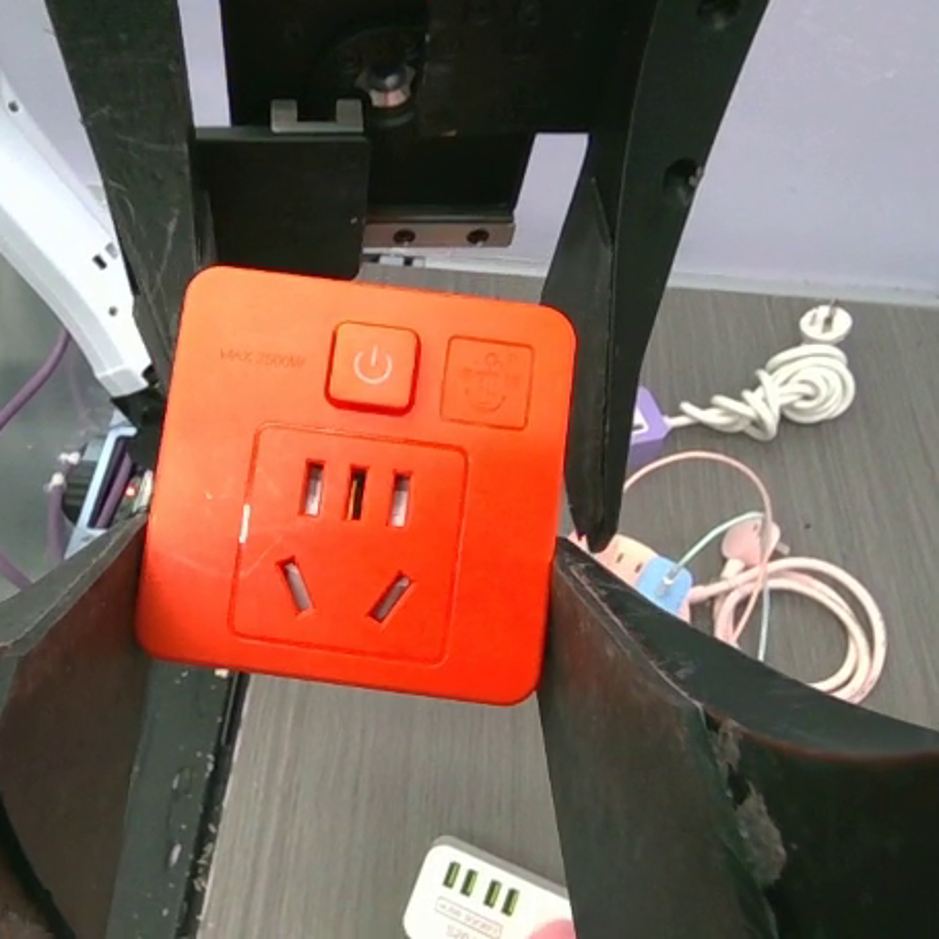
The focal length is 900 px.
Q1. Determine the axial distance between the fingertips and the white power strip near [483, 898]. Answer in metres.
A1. 0.026 metres ahead.

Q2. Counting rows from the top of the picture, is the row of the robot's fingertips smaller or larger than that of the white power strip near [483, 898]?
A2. The row number is smaller for the robot's fingertips.

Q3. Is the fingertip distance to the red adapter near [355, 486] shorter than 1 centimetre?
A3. Nope

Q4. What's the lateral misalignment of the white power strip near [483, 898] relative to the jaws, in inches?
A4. 2.5 inches right.

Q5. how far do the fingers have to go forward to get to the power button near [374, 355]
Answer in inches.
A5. The power button near [374, 355] is 0.4 inches ahead.

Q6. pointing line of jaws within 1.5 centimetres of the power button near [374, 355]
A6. Nope

